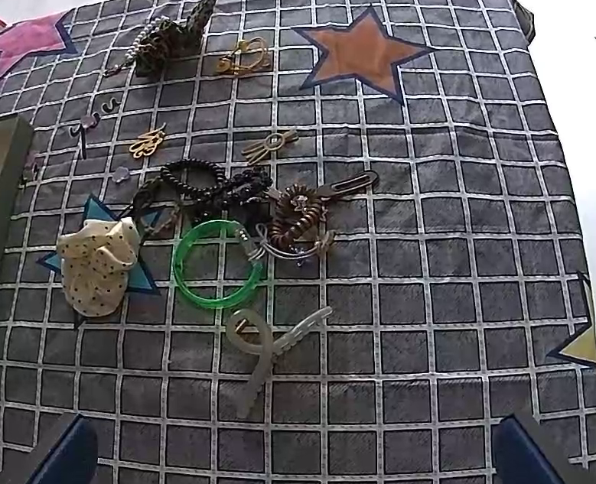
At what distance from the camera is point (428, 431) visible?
332 mm

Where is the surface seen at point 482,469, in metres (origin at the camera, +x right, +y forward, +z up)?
(0.145, 0.315, -0.174)

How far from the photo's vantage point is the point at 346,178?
1.389 feet

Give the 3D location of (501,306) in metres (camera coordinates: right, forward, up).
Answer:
(0.171, 0.367, -0.051)

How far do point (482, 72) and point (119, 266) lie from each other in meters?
0.421

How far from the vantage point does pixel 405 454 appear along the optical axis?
32.7cm

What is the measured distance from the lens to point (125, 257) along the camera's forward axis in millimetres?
374

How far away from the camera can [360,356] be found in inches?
14.21

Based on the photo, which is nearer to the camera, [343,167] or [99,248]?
[99,248]

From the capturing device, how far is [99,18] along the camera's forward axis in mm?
575

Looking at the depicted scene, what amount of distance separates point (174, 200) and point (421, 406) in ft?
0.937

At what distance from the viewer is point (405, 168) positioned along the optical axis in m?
0.427

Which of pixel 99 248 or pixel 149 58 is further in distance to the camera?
pixel 149 58

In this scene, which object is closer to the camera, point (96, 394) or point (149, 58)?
point (96, 394)

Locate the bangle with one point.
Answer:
[219,274]

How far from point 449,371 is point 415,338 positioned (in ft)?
0.127

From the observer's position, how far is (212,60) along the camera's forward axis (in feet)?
1.652

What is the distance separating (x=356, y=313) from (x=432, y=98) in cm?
24.1
